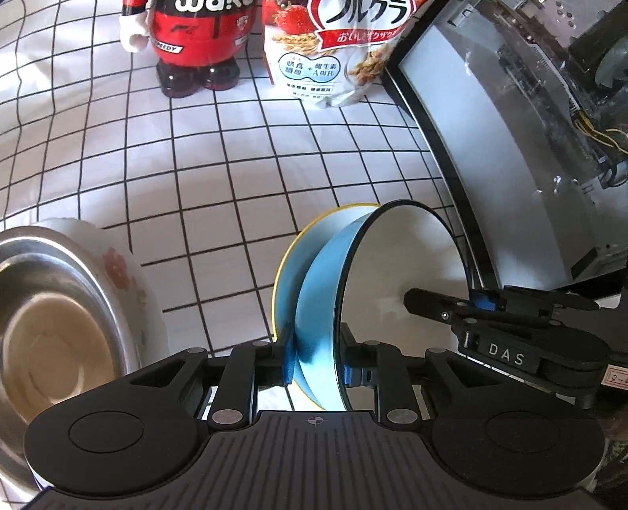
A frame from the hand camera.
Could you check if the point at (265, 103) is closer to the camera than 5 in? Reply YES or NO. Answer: NO
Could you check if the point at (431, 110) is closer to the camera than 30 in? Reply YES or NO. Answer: YES
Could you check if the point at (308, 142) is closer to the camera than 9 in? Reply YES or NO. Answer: NO
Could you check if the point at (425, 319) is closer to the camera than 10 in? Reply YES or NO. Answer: YES
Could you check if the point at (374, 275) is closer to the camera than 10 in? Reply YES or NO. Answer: YES
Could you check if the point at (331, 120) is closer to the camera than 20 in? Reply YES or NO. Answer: YES
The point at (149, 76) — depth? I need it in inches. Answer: 9.9
